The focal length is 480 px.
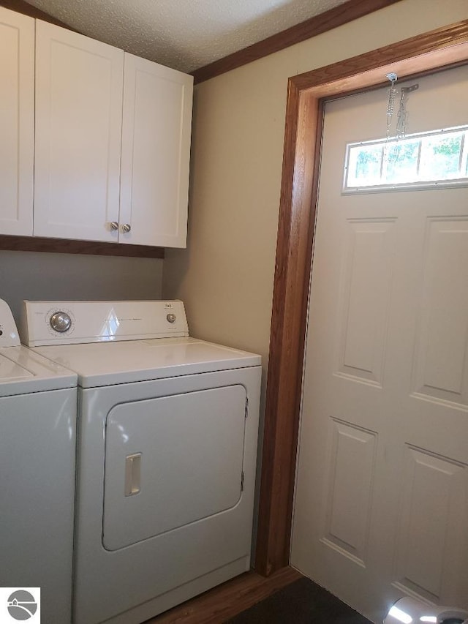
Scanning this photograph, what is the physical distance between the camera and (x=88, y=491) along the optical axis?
1559 mm

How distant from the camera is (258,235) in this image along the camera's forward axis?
2080mm

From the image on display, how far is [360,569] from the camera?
1.88m

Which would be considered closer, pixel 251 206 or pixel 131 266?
pixel 251 206

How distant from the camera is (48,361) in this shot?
1.71 meters

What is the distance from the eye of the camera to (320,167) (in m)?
1.98

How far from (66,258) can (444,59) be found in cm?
178

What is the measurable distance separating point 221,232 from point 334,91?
2.52 feet

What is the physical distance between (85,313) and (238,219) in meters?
0.80

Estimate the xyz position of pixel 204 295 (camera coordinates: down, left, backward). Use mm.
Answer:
(-80, 147, -2377)

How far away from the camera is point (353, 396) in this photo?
190cm

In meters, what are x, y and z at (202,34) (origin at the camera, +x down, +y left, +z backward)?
(-1.16, 0.13, -2.01)

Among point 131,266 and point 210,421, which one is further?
point 131,266

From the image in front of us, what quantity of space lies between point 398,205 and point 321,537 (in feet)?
4.57

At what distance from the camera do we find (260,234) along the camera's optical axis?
2070 mm

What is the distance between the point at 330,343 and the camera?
6.45 feet

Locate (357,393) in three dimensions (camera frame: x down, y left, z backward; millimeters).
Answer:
(323, -489, -1886)

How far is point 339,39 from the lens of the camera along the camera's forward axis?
5.74 feet

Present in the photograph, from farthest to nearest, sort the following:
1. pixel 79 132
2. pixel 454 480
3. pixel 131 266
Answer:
pixel 131 266 > pixel 79 132 > pixel 454 480

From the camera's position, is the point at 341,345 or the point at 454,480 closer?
the point at 454,480

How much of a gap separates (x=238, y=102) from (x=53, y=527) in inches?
72.8

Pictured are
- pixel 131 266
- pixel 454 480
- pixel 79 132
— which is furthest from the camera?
pixel 131 266

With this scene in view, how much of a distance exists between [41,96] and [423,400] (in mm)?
1804
